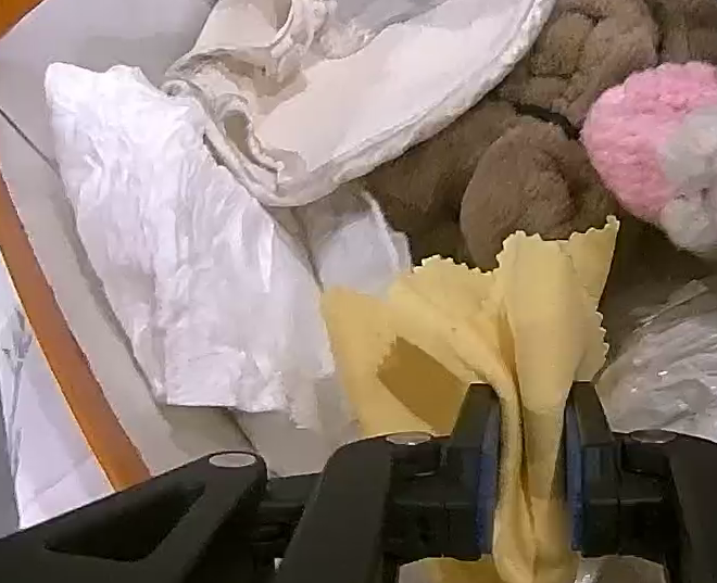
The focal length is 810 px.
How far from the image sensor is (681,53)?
0.216m

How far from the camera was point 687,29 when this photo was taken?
221mm

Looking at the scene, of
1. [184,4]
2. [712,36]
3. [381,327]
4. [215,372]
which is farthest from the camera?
[184,4]

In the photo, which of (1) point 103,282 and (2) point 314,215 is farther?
(2) point 314,215

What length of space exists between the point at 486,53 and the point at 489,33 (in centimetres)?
1.0

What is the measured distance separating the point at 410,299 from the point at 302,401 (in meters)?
0.050

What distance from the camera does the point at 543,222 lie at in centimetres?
20.5

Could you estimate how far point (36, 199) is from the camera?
0.228 m

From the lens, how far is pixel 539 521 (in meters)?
0.136

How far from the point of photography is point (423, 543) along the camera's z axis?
0.337 feet

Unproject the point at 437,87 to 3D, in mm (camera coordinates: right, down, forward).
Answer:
(22, -58, 227)

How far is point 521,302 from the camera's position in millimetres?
148

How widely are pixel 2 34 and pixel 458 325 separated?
0.204 meters

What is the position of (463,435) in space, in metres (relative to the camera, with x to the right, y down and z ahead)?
(0.015, 0.022, 0.120)

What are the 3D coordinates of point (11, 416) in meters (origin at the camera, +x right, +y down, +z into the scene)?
(-0.149, 0.054, 0.319)

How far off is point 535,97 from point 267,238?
0.284ft

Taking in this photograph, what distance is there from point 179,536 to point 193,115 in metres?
0.172

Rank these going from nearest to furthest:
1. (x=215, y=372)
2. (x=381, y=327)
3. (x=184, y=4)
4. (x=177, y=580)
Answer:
(x=177, y=580), (x=381, y=327), (x=215, y=372), (x=184, y=4)

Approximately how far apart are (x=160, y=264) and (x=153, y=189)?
0.080ft

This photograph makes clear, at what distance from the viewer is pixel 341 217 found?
0.782 feet

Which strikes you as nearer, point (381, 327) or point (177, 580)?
point (177, 580)

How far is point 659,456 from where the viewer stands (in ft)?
0.326

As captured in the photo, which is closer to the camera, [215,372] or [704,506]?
[704,506]
